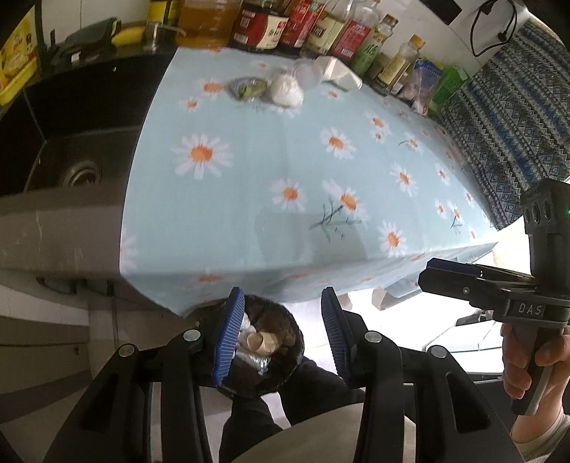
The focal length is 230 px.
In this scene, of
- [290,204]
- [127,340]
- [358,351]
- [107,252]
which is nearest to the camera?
[358,351]

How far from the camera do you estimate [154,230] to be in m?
0.17

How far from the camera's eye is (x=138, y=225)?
0.546 ft

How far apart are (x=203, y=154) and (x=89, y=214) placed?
0.433 feet

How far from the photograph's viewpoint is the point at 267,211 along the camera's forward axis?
0.22 metres

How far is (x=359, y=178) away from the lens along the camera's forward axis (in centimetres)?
28.6

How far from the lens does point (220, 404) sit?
74.3 cm

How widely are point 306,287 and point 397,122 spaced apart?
0.41 metres

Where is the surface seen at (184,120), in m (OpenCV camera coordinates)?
(-0.118, -0.131, 0.226)

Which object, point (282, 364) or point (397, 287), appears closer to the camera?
point (282, 364)

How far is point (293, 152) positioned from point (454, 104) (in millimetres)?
793

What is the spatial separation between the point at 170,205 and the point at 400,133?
0.45 m

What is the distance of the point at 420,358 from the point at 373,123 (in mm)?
413

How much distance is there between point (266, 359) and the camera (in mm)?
511

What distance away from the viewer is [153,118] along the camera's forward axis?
8.32 inches

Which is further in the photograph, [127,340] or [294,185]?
[127,340]

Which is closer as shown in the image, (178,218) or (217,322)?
(217,322)

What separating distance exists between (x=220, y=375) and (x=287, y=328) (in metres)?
0.50

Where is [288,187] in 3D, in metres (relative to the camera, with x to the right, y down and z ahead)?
(0.004, -0.047, 0.237)

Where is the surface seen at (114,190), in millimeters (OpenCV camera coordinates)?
(-163, -40, 169)

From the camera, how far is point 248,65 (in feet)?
1.05

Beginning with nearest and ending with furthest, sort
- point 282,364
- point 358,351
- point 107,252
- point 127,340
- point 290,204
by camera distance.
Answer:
point 358,351 → point 107,252 → point 290,204 → point 282,364 → point 127,340

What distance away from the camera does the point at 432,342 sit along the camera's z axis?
4.185ft
